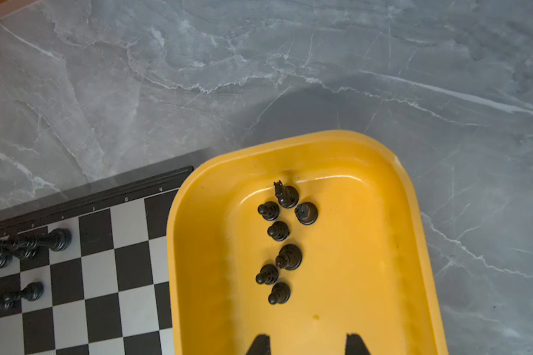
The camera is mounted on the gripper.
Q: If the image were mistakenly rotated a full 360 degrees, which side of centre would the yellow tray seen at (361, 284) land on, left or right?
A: Right
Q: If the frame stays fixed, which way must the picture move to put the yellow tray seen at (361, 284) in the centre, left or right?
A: Left
